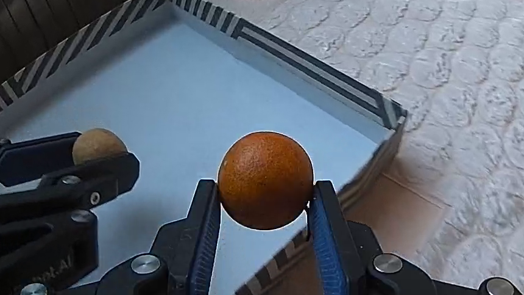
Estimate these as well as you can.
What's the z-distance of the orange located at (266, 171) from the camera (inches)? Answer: Approximately 4.4 in
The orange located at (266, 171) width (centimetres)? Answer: Approximately 3.0 cm
